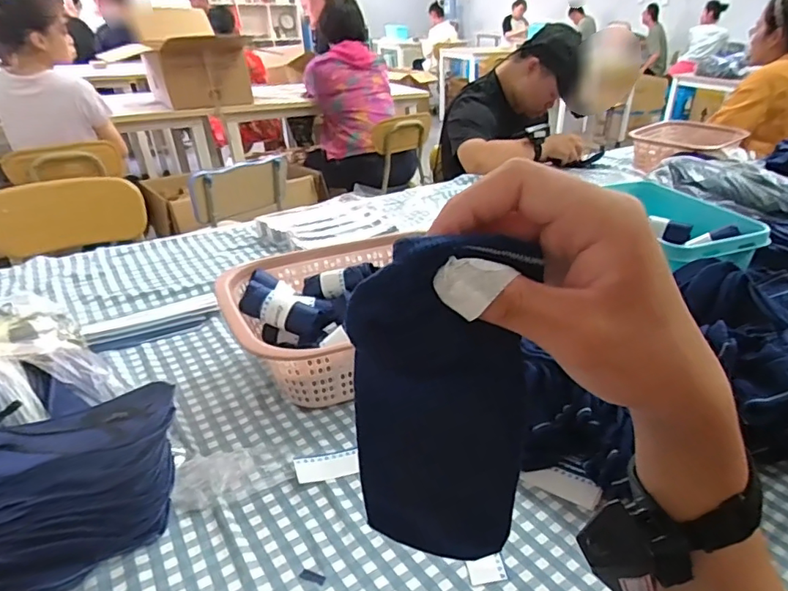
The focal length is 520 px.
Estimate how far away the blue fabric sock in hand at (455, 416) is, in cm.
26.2
